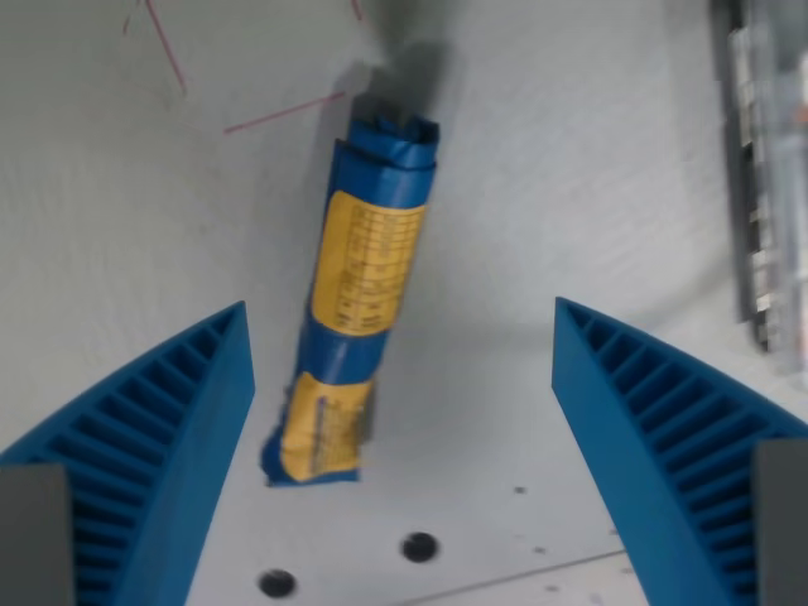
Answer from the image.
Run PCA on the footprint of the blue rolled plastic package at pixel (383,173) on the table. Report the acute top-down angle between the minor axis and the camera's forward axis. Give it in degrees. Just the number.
78
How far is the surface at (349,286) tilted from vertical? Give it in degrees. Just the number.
76
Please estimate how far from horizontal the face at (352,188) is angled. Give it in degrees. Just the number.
44
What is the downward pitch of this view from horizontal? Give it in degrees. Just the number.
64
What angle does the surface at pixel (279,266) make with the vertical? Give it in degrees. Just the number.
90
